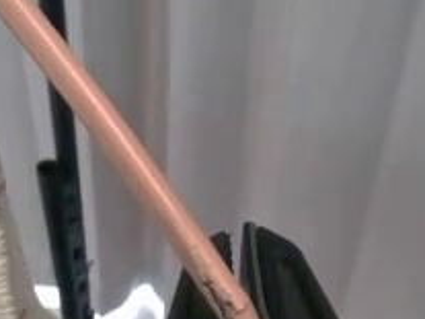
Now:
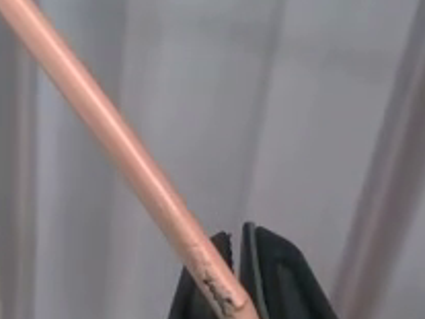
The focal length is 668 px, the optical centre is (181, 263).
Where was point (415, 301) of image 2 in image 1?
out of view
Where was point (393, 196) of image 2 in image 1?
out of view
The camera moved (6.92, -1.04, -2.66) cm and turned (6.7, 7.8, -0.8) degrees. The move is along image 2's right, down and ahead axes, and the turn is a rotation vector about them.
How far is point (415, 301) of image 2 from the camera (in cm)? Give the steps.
In image 1: out of view, so can't triangulate
Depth by eye ~ 103.5 cm
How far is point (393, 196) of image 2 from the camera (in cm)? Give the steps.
In image 1: out of view, so can't triangulate
Depth by eye ~ 95.3 cm
